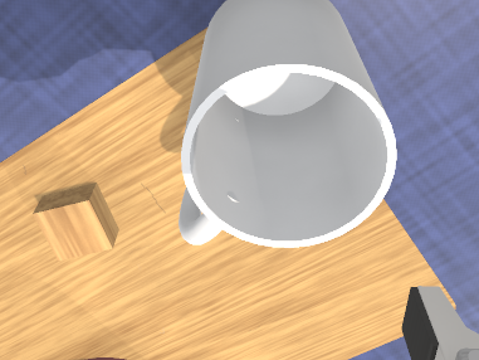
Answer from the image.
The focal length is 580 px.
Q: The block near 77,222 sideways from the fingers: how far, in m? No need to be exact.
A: Left: 0.07 meters
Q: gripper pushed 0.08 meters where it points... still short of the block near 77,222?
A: Yep
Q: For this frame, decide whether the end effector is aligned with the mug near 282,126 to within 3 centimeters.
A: Nope
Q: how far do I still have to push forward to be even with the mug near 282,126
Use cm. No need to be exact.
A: Approx. 15 centimeters
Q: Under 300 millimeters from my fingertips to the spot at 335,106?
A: Yep
